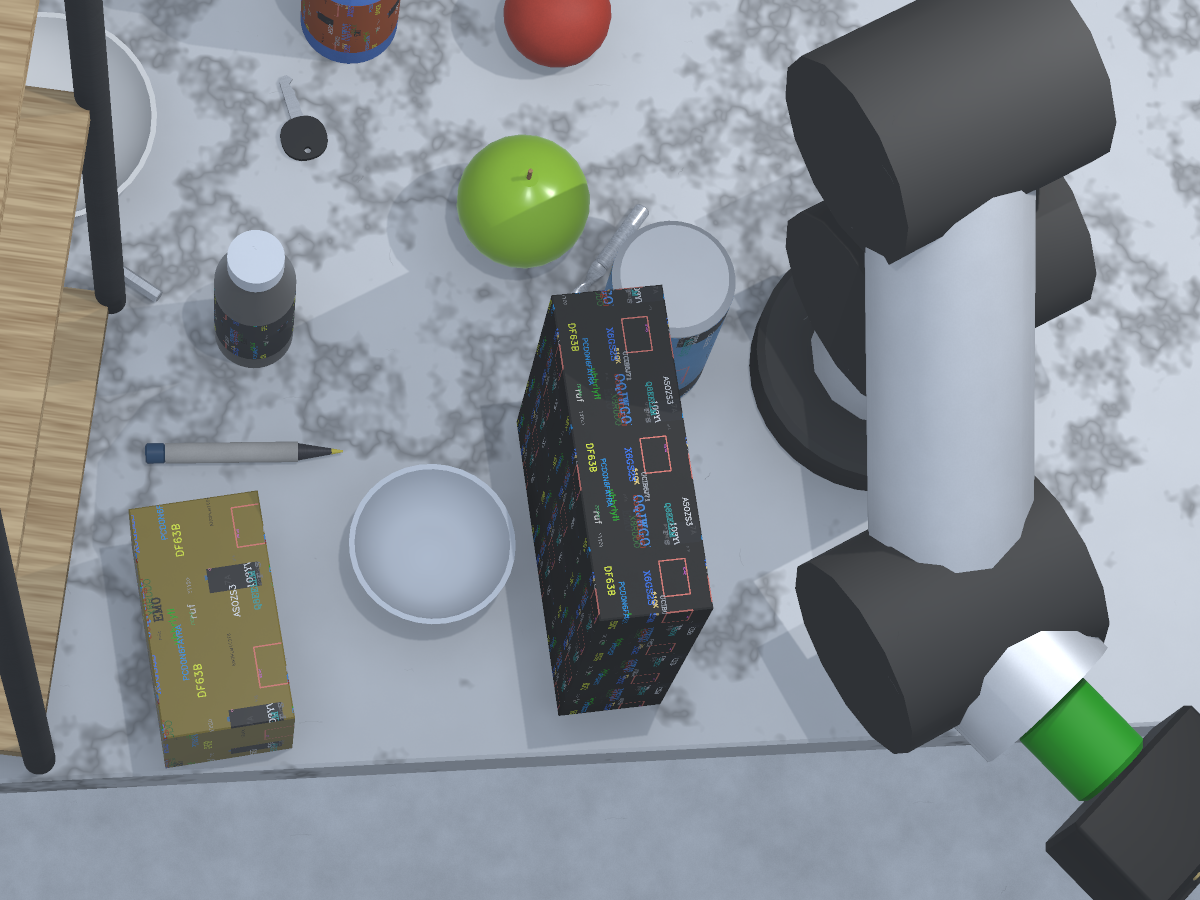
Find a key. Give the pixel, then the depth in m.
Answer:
[300, 129], 1.836 m

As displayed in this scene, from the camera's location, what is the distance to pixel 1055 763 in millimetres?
1626

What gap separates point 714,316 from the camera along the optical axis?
1702 millimetres

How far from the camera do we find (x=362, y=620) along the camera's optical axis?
69.10 inches

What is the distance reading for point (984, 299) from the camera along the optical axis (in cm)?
155.4

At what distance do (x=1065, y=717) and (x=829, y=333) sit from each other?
0.769 ft

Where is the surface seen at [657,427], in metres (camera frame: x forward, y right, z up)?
(1.593, 0.028, 0.011)

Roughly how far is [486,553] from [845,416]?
212 millimetres

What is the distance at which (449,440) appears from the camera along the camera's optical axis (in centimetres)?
179.2

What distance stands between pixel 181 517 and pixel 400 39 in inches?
13.36

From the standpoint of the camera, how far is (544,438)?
169.0 cm

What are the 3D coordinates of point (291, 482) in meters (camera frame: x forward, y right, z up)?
(1.775, -0.169, -0.018)

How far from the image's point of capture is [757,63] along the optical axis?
1.884 meters

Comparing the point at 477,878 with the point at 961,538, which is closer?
the point at 961,538

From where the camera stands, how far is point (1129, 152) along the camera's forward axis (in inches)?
74.52

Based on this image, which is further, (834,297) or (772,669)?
(772,669)

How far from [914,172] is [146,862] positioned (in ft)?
4.355

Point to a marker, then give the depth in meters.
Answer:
(232, 452), 1.765 meters
